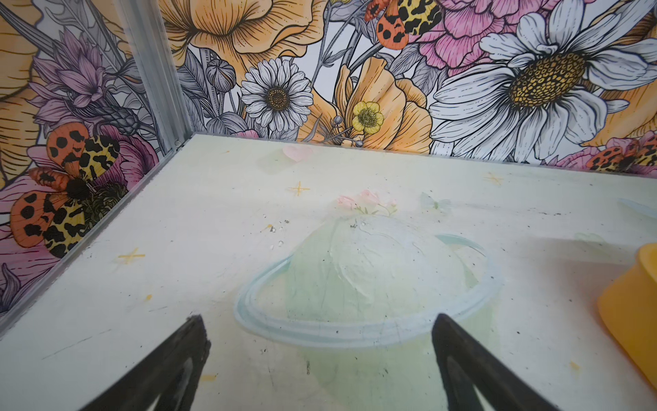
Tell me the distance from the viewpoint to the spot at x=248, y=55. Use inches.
15.0
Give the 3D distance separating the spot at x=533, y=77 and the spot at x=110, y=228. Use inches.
24.7
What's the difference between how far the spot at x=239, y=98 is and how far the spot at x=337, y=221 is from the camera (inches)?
5.4
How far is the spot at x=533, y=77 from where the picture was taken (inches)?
14.8
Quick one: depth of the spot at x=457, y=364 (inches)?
3.2
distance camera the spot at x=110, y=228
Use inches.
9.8
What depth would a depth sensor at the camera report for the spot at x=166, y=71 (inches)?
15.1
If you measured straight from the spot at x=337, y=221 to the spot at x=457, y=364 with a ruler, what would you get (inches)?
8.2
